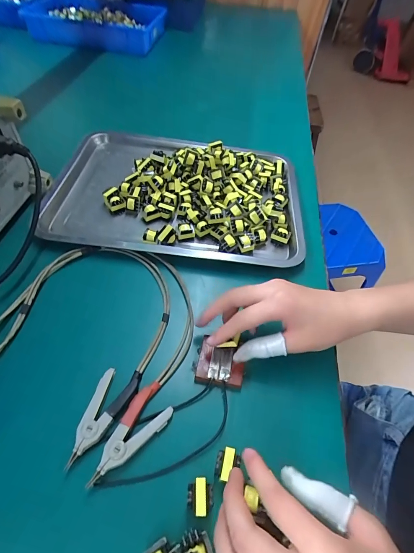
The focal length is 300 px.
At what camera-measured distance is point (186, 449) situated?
0.900ft

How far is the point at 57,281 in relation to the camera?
377 millimetres

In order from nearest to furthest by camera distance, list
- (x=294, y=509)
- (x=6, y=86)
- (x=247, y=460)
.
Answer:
(x=294, y=509)
(x=247, y=460)
(x=6, y=86)

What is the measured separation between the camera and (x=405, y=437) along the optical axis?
0.348 m

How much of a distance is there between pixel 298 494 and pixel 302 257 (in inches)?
10.56

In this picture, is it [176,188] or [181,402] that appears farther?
[176,188]

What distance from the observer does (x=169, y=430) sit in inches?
11.10

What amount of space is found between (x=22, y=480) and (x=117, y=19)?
1.252 metres

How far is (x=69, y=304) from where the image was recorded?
0.380 m

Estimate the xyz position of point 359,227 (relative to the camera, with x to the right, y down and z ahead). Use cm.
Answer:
(46.4, -14.8, 90.7)

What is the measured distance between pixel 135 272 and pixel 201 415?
0.195m

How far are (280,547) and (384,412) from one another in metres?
0.262

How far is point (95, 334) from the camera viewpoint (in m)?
0.384

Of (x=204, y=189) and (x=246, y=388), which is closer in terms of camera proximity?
(x=246, y=388)

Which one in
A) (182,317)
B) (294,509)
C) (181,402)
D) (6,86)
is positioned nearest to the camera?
(294,509)

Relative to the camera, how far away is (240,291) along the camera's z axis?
306 millimetres

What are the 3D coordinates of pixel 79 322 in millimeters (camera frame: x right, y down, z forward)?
(-163, 59, 382)

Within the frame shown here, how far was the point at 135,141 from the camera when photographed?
0.567 metres

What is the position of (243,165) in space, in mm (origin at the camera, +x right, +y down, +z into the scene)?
(64, -192, 520)

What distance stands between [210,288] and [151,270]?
8.3 centimetres

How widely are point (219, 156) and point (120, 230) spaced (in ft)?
0.689

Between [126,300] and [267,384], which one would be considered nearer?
[267,384]

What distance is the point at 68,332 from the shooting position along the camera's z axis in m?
0.378
